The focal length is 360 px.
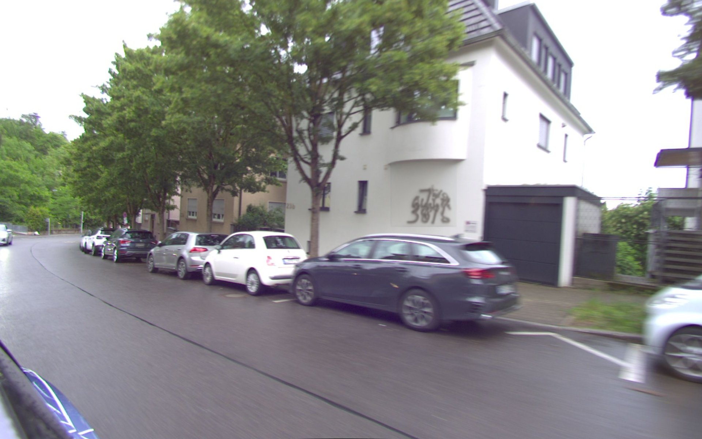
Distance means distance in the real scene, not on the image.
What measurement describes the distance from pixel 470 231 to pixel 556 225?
2.30m

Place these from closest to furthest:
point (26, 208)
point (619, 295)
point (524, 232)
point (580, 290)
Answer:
point (619, 295) < point (580, 290) < point (524, 232) < point (26, 208)

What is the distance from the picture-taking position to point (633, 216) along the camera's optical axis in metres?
20.3

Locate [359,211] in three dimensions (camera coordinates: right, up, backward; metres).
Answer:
(0.56, 0.27, -14.54)

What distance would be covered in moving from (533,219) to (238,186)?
13.3m

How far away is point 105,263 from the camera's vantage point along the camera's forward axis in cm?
1676

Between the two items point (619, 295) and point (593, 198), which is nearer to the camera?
point (619, 295)

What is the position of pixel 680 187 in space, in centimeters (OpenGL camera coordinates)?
(1194, 108, -1301)

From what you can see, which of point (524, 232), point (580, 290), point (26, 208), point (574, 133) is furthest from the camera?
point (26, 208)

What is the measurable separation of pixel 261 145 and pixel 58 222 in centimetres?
7831

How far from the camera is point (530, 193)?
33.7ft

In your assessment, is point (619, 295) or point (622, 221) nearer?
point (619, 295)

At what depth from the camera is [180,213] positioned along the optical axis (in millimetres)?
34960

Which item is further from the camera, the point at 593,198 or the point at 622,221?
the point at 622,221

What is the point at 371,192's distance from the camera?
13978mm

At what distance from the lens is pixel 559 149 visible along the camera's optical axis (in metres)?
16.8

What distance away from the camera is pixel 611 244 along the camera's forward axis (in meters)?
9.25

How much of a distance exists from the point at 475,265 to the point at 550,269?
6.20m

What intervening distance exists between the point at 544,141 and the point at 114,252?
19551mm

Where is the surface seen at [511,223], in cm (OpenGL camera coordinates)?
(490, -14, -1075)

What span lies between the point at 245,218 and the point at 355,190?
865cm

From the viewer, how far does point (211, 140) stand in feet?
44.1

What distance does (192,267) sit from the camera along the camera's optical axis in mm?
10602
